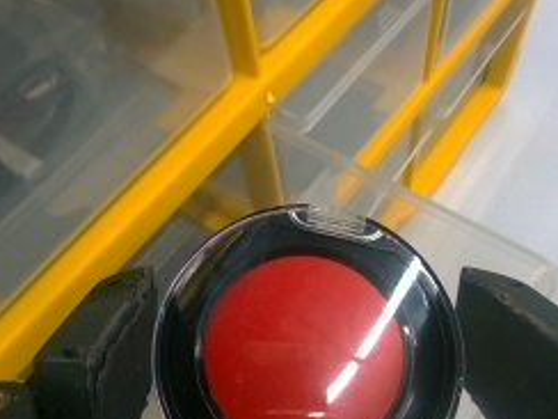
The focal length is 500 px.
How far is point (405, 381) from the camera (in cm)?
8.3
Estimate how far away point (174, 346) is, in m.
0.084
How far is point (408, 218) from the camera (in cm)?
14.2
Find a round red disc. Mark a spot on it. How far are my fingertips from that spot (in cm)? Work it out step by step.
Where the fingertips would meet: at (305, 303), depth: about 11.4 cm
Round red disc: at (300, 340), depth: about 8.3 cm
Forward = object depth - fingertip depth = 8.3 - 11.4 = -3.1 cm
Right of the fingertips: about -0.3 cm
Down from the fingertips: about 0.4 cm
Straight-line distance = sqrt(forward^2 + right^2 + down^2) = sqrt((-3.1)^2 + (-0.3)^2 + 0.4^2) = 3.1 cm
